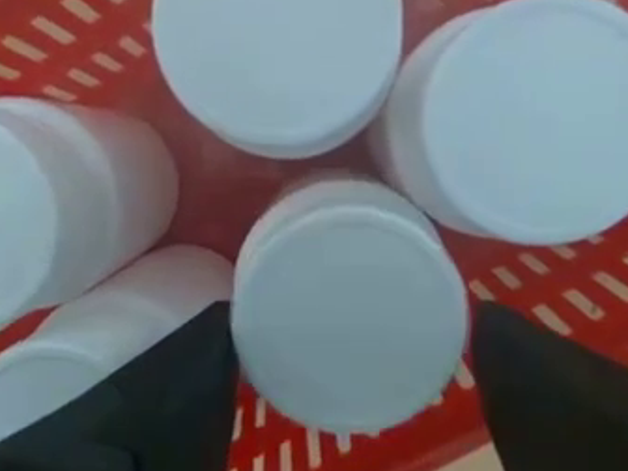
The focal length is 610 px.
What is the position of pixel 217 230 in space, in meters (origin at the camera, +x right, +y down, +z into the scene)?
(-0.026, -0.001, 0.160)

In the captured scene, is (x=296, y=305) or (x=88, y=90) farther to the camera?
(x=88, y=90)

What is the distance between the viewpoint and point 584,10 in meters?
0.086

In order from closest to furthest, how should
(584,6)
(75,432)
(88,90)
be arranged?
1. (75,432)
2. (584,6)
3. (88,90)

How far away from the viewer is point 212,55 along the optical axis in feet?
0.292

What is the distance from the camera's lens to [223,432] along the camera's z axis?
0.098 meters

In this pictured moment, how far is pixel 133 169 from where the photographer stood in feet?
0.406

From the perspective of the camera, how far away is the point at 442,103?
88 mm

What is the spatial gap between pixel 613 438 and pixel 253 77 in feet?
0.214

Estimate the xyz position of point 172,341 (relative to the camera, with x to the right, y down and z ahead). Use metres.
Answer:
(-0.020, 0.015, 0.086)

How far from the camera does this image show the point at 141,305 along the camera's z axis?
0.111 meters

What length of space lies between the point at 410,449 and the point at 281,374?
43mm

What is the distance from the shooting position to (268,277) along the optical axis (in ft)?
0.284

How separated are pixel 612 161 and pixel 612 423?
41 millimetres

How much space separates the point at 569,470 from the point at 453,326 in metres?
0.023

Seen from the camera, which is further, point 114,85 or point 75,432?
point 114,85

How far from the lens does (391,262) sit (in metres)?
0.087

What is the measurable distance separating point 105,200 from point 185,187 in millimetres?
50

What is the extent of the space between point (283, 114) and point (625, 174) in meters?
0.050

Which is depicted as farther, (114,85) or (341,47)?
(114,85)

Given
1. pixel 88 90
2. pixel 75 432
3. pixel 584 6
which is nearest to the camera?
pixel 75 432

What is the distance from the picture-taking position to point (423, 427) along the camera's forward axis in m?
0.118

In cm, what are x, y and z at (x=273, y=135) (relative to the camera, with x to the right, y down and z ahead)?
(-0.6, -1.5, 9.1)
